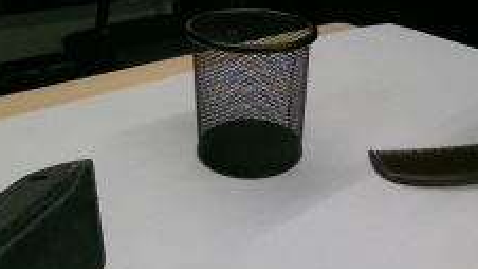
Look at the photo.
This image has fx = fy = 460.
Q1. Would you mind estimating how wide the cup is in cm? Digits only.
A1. 7.6

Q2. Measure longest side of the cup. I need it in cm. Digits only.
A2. 12.7

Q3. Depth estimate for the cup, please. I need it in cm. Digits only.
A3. 30.2

